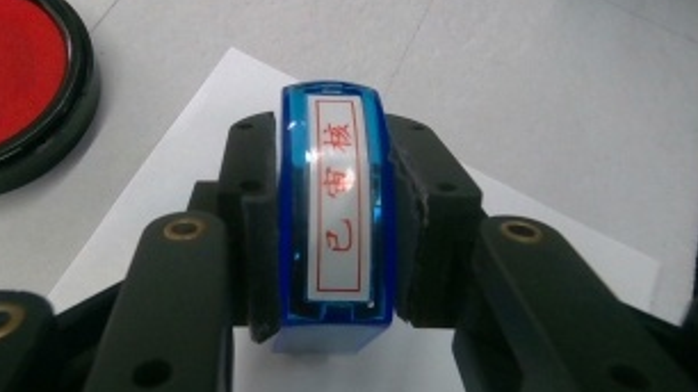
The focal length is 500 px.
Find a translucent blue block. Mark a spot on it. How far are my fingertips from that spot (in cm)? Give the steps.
Where the fingertips would meet: pixel (313, 183), depth ≈ 10.8 cm
Translucent blue block: pixel (336, 240), depth ≈ 8.4 cm
Ahead = object depth − fingertip depth = 8.4 − 10.8 = -2.4 cm
Right of the fingertips ≈ 0.3 cm
Down from the fingertips ≈ 1.1 cm
Distance = √(ahead² + right² + down²) = √((-2.4)² + 0.3² + 1.1²) = 2.7 cm
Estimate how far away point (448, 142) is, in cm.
15.5
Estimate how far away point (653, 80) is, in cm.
17.5
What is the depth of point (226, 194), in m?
0.082
